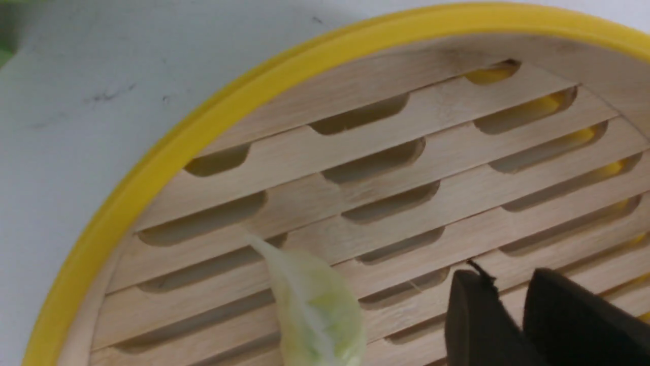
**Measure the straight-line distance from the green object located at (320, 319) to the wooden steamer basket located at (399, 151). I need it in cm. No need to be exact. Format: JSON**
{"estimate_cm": 6}

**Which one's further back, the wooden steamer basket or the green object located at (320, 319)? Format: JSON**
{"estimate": "wooden steamer basket"}

